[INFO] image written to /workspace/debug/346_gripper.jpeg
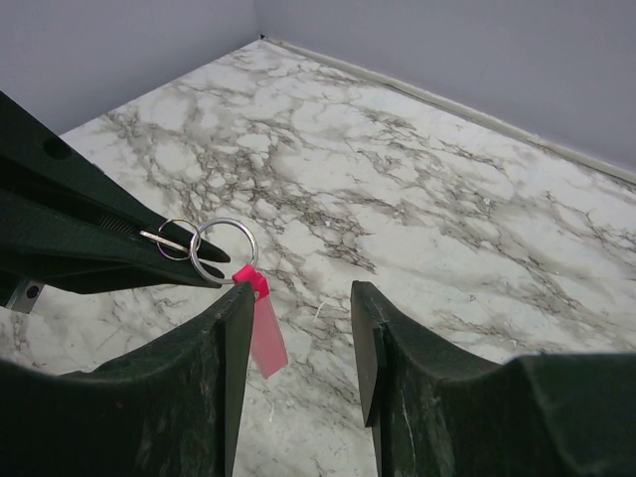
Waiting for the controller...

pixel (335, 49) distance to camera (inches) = 30.0
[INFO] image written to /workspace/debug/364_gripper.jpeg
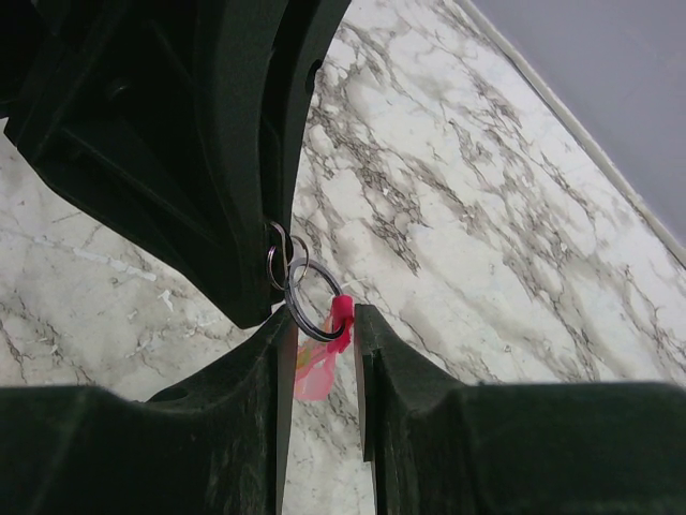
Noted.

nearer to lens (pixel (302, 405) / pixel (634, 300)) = pixel (302, 405)
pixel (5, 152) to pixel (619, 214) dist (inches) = 24.5
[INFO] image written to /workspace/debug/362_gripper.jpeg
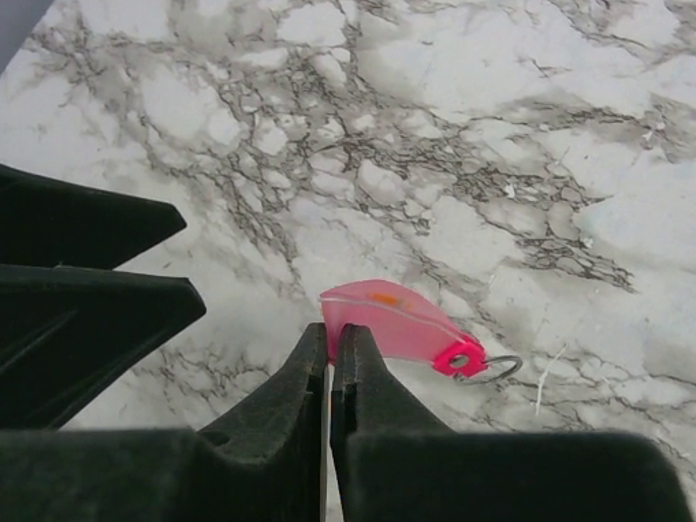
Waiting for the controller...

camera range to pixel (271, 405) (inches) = 3.5
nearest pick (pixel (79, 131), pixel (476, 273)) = pixel (476, 273)
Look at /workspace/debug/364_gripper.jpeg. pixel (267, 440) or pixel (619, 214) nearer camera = pixel (267, 440)
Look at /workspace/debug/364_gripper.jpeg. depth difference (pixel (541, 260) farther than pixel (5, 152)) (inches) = 4.1
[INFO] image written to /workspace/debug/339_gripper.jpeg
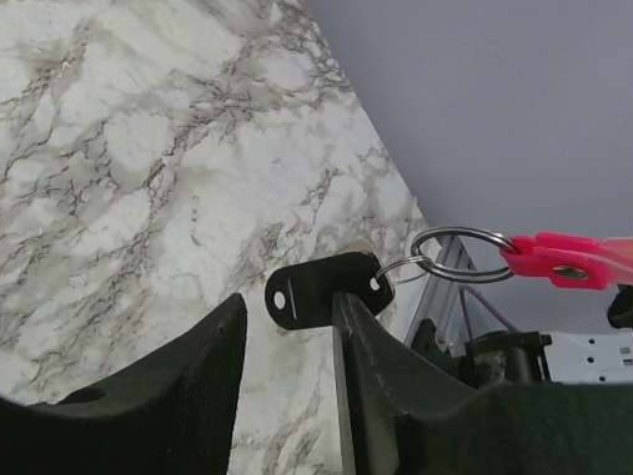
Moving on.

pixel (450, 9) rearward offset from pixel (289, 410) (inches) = 9.1
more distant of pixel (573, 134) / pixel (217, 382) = pixel (573, 134)
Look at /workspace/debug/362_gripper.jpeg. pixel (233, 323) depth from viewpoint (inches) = 14.2
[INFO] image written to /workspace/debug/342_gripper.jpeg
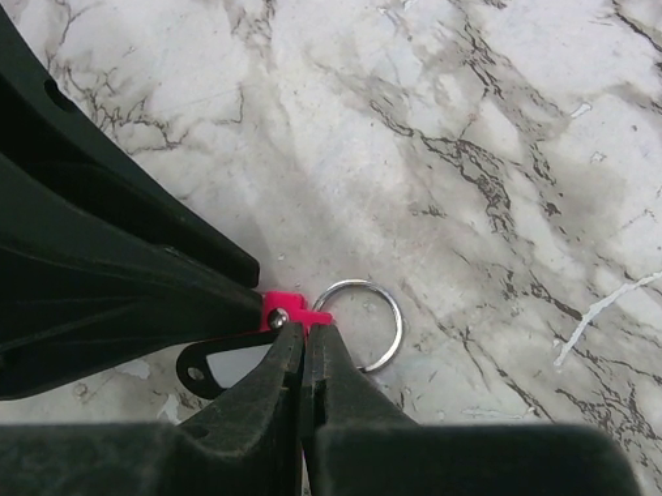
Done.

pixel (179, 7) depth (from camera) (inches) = 8.8
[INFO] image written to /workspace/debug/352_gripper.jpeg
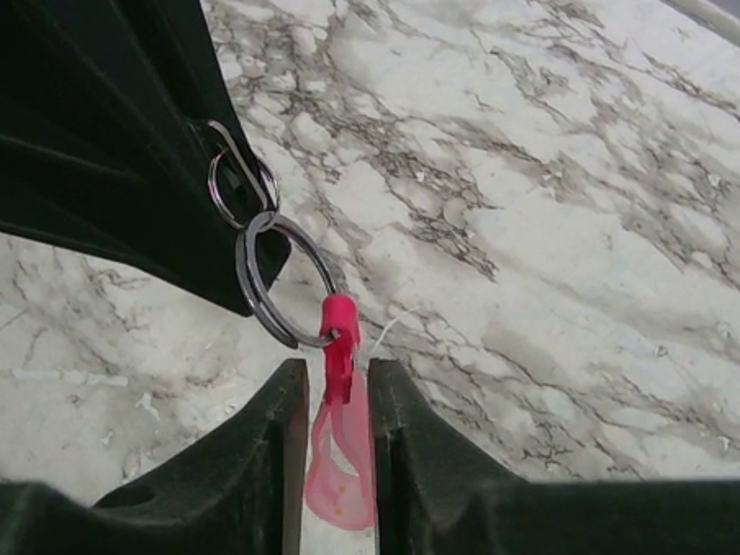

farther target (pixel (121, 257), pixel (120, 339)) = pixel (120, 339)
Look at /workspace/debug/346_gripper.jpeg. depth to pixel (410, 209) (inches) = 19.3
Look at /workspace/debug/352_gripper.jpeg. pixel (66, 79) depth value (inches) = 4.4
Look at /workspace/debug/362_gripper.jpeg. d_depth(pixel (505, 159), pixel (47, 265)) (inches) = 4.2
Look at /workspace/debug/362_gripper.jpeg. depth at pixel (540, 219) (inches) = 12.6
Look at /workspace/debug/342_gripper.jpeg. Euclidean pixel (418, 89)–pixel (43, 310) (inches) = 5.4
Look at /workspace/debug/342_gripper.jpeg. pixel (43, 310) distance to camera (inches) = 5.1
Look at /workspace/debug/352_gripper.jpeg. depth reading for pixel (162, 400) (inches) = 13.3
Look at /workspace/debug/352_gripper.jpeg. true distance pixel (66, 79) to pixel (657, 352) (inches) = 13.6
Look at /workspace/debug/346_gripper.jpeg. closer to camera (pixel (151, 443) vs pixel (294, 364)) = pixel (151, 443)
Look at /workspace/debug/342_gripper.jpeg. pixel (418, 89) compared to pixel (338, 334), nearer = pixel (338, 334)
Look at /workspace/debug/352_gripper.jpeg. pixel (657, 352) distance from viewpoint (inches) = 14.5
